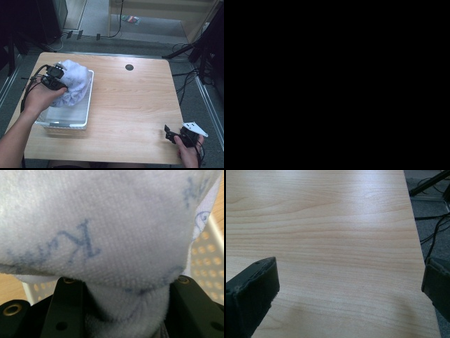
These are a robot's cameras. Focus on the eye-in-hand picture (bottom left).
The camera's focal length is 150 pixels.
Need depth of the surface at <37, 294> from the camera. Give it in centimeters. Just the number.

16.3

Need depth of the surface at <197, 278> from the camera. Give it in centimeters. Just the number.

22.1

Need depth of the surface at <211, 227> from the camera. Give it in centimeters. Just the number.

16.1

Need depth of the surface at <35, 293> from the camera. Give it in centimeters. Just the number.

16.2

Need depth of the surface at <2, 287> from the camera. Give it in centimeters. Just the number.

22.9

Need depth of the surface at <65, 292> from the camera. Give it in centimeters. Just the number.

6.7

